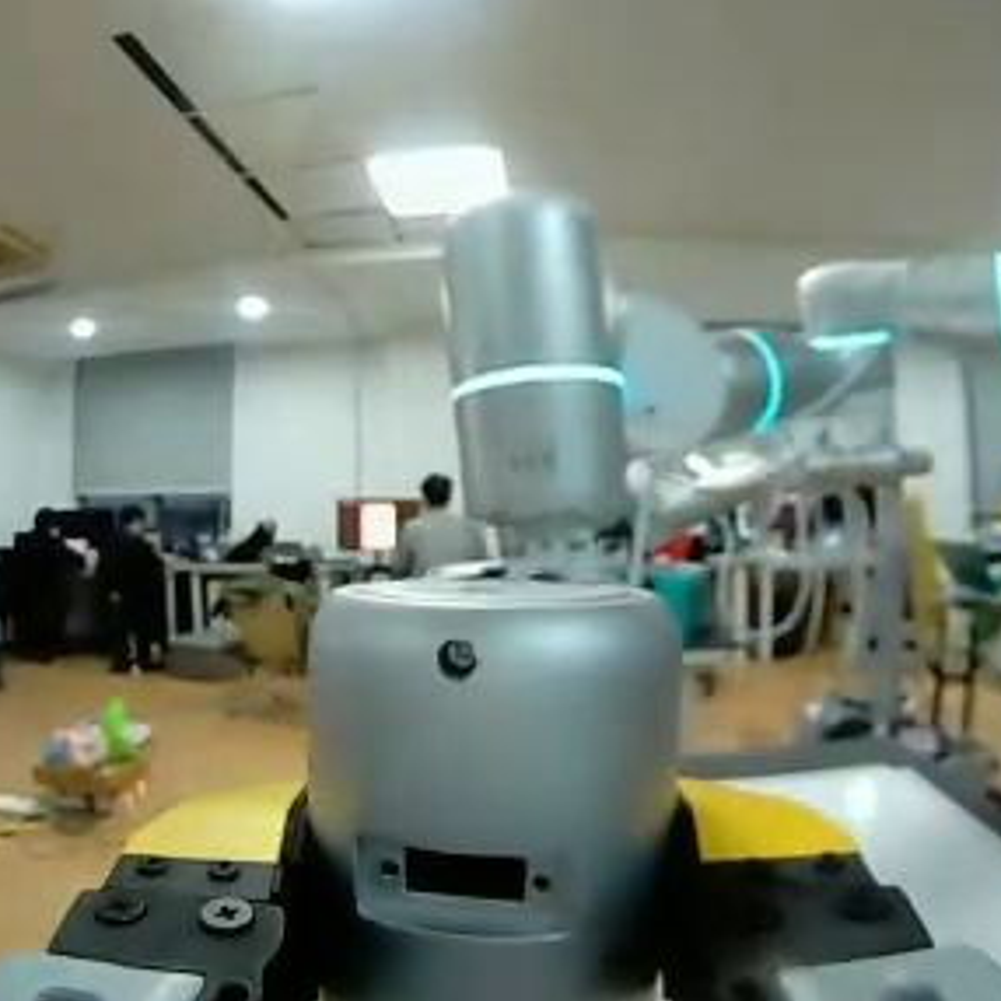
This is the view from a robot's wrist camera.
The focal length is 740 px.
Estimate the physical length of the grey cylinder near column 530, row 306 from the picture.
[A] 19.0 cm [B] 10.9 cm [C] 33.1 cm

A

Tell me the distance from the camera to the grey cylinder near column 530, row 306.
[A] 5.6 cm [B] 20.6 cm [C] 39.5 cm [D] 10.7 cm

C

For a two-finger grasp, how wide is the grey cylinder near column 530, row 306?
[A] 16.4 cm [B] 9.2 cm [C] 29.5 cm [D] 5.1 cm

B

